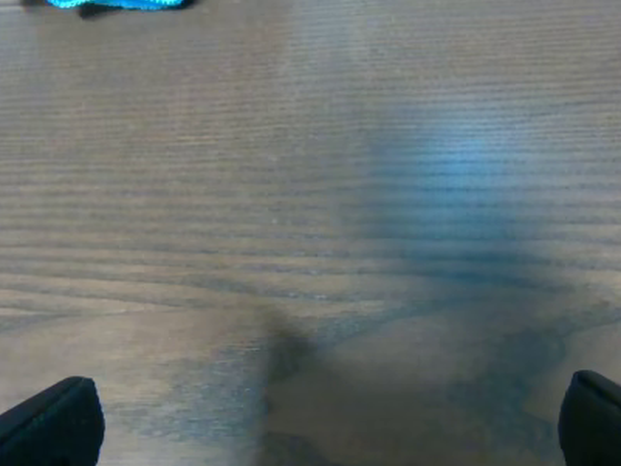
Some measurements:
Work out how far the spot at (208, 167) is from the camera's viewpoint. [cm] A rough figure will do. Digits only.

22

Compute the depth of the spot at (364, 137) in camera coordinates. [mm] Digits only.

216

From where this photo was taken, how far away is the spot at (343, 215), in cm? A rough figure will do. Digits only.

20

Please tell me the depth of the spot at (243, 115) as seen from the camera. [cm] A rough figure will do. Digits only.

23

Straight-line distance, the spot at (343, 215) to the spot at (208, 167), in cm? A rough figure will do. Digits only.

6

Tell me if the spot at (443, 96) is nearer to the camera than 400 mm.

Yes.

